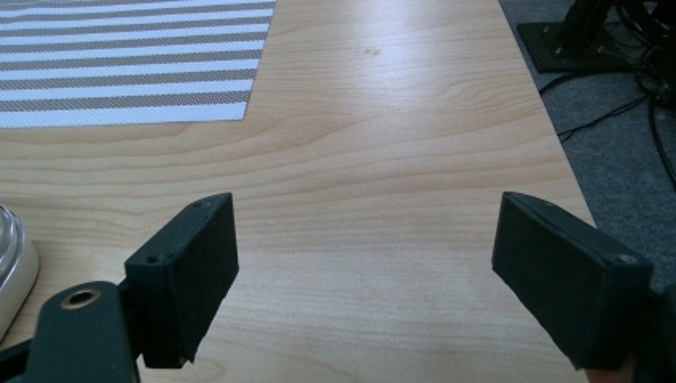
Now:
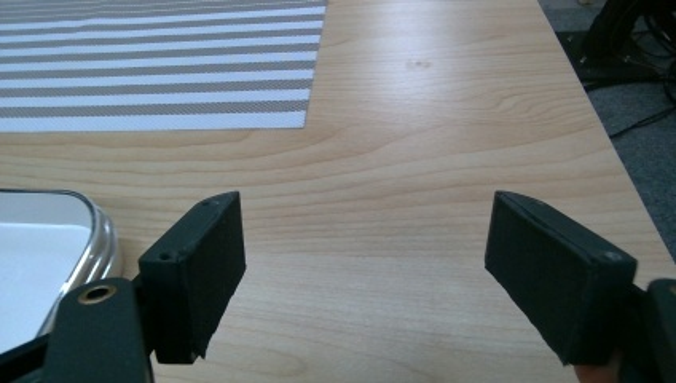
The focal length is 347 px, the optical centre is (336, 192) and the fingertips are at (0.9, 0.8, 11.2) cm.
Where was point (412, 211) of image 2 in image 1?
[347, 203]
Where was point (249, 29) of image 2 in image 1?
[194, 18]
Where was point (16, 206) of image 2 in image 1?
out of view
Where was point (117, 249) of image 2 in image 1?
[24, 252]
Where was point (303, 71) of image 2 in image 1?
[248, 60]
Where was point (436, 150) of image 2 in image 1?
[377, 140]
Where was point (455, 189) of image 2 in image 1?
[393, 179]
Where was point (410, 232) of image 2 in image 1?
[344, 225]
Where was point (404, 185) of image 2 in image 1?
[341, 177]
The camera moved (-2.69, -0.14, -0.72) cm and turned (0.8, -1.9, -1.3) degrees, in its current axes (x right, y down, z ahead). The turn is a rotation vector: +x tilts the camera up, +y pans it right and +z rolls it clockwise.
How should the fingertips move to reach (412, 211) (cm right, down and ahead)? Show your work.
In image 1: (347, 203)
Lens distortion: small
Corrected for the turn = (347, 203) rotated by (-0.8, 1.9, 1.3) degrees = (358, 208)
Shift in x = 358 - 412 = -54 px
Pixels from centre = 358 - 336 = 22 px
Depth = (focal length × move right - pixels from centre × move ahead) / shift = (347 × (-2.69) - 22 × (-0.72)) / (-54) = (-933.43 - (-15.84)) / (-54) = -917.59 / (-54) = 17.0 cm
Right of the camera = (x - centre x) × depth / focal length = (412 - 336) × 17.0 / 347 = 3.7 cm
Down from the camera = (y - centre y) × depth / focal length = (211 - 192) × 17.0 / 347 = 0.9 cm
From the fingertips = (right, down, depth) - fingertips = (3.7, 0.9, 17.0) - (0.9, 0.8, 11.2) = (2.8, 0.1, 5.8) cm
Between the fingers? no
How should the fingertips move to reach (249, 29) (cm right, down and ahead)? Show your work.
In image 1: (194, 18)
Lens distortion: small
Corrected for the turn = (194, 18) rotated by (-0.8, 1.9, 1.3) degrees = (212, 23)
Shift in x = 212 - 249 = -37 px
Pixels from centre = 212 - 336 = -124 px
Depth = (focal length × move right - pixels from centre × move ahead) / shift = (347 × (-2.69) - (-124) × (-0.72)) / (-37) = (-933.43 - 89.28) / (-37) = -1022.71 / (-37) = 27.6 cm
Right of the camera ≈ -7.0 cm
Down from the camera ≈ -13.1 cm
From the fingertips = (right, down, depth) - fingertips = (-7.0, -13.1, 27.6) - (0.9, 0.8, 11.2) = (-7.9, -13.9, 16.4) cm
Between the fingers? no
